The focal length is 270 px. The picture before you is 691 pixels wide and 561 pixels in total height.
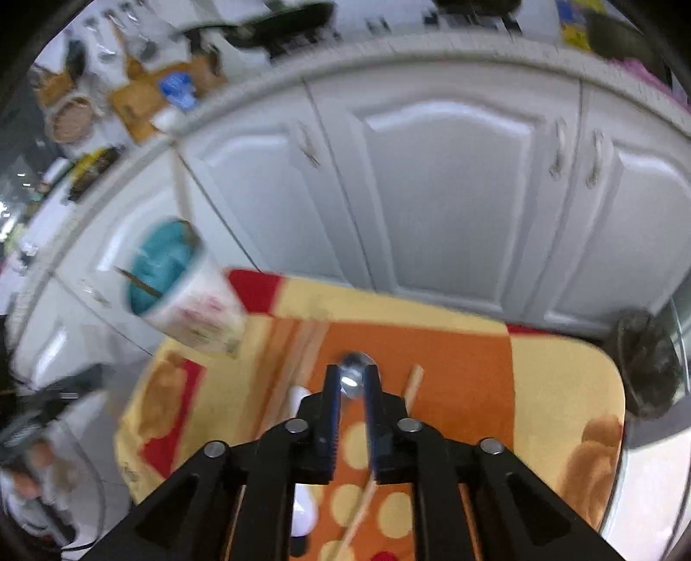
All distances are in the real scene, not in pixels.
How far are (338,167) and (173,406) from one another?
19.51 inches

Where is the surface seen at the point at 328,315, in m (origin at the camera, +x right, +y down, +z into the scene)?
(-0.022, 0.010, 0.292)

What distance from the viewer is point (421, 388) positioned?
21.9 centimetres

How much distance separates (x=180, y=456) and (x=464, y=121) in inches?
23.53

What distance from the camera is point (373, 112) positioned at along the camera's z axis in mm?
352

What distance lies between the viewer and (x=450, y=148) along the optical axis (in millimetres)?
357

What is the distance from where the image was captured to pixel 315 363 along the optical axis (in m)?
0.261

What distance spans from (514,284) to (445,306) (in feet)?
0.728

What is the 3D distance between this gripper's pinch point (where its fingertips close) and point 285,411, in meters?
0.135

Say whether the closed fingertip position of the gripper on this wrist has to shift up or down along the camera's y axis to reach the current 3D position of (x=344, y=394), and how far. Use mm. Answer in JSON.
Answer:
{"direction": "down", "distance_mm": 43}

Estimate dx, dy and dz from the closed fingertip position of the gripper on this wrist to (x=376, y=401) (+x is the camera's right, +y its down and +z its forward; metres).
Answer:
(0.009, -0.002, -0.037)

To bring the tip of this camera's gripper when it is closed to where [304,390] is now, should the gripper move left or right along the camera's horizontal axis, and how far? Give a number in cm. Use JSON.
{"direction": "left", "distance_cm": 4.1}

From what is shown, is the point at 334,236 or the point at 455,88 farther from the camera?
the point at 334,236

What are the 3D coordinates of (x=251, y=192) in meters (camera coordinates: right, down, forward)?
(-0.251, -0.295, 0.613)

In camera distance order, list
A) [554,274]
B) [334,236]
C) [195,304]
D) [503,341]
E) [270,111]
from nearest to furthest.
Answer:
[503,341] < [195,304] < [270,111] < [554,274] < [334,236]

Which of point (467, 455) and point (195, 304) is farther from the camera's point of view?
point (195, 304)

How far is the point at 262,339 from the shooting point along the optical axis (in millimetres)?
298

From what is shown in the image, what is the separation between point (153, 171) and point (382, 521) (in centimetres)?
81.9

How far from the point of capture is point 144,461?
231 mm

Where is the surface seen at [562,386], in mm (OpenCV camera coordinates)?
(195, 73, 176)

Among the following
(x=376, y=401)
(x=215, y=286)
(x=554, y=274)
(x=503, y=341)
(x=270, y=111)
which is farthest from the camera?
(x=554, y=274)

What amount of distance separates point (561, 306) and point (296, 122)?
74.3cm

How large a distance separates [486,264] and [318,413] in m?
0.570

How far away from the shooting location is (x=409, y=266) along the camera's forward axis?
2.144 ft

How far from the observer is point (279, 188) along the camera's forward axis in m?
0.573

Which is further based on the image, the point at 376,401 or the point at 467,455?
the point at 376,401

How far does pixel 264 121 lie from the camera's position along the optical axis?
0.416 metres
